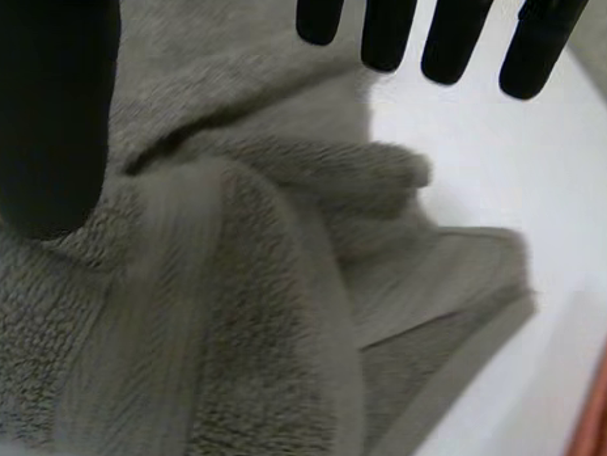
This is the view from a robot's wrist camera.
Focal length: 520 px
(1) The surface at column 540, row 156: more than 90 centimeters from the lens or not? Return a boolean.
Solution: False
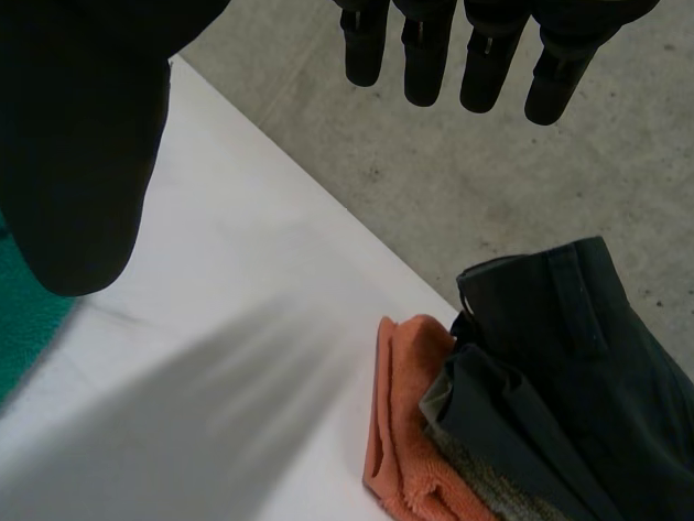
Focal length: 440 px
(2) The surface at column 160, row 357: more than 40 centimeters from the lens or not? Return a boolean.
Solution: False
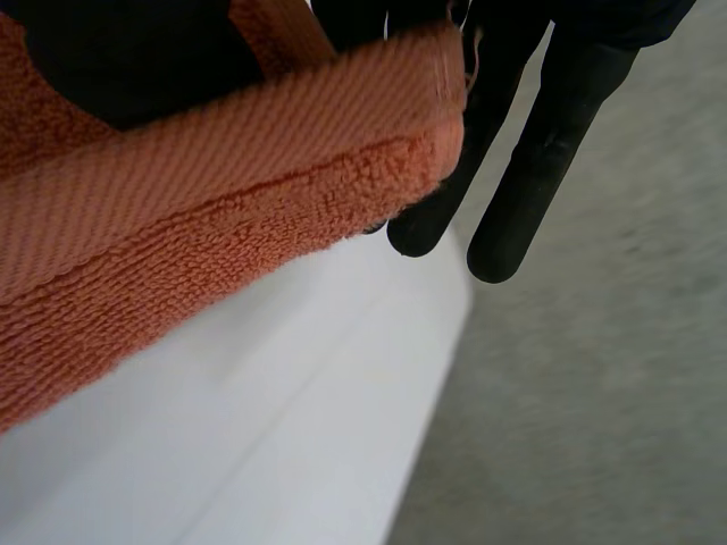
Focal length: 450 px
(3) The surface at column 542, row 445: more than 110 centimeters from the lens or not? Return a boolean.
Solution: False
